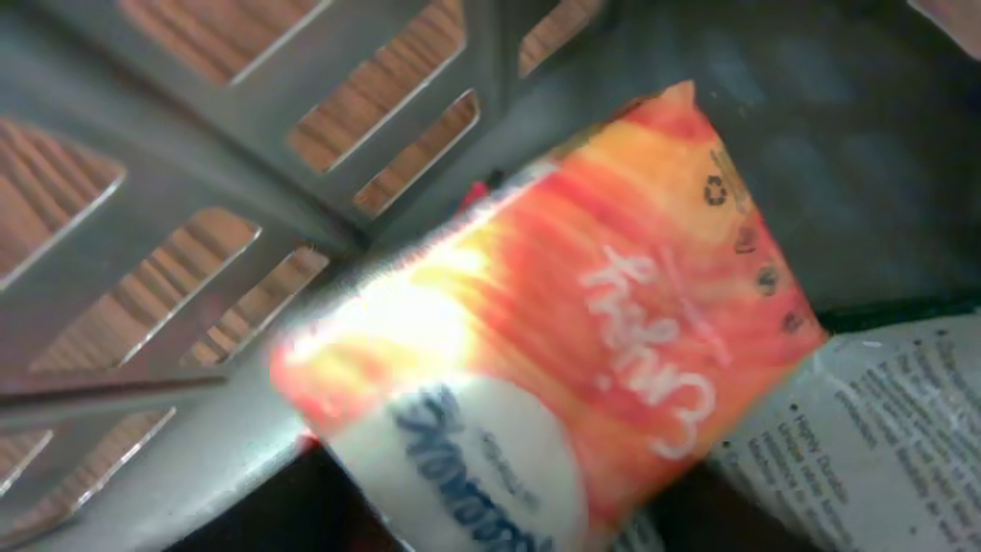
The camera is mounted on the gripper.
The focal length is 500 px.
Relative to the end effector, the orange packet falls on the right.
